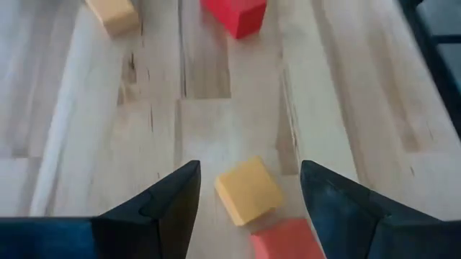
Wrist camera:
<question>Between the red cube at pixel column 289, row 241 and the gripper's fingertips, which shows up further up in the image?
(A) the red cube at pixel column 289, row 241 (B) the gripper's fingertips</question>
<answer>B</answer>
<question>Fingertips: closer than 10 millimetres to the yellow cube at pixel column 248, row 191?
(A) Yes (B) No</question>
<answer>B</answer>
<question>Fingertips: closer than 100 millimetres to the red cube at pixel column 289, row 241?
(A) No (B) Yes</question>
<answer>B</answer>
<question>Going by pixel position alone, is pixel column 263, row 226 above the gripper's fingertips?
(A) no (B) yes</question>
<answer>A</answer>
